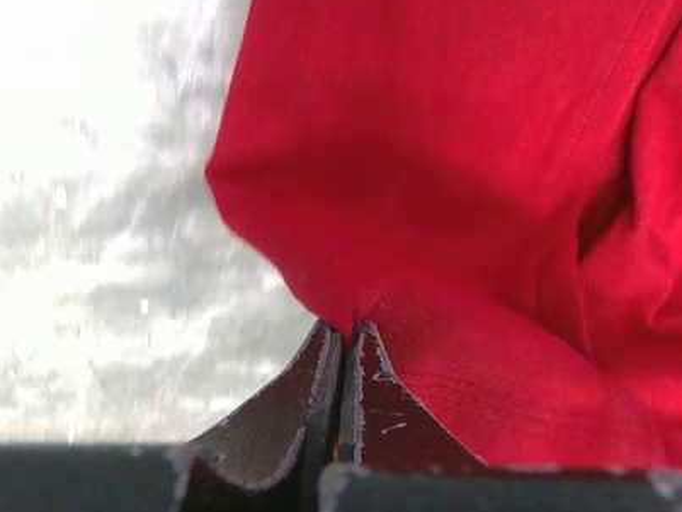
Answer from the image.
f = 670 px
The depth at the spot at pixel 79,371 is 0.220 m.
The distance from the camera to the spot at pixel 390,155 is 0.206 m.
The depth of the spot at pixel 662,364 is 0.238 m.
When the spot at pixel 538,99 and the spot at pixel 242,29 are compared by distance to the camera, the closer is the spot at pixel 242,29.
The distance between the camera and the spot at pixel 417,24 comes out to 0.186 m.
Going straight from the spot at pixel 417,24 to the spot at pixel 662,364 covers 0.152 m.
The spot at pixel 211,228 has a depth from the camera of 0.203 m.
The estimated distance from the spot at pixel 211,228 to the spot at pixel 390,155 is 0.059 m.
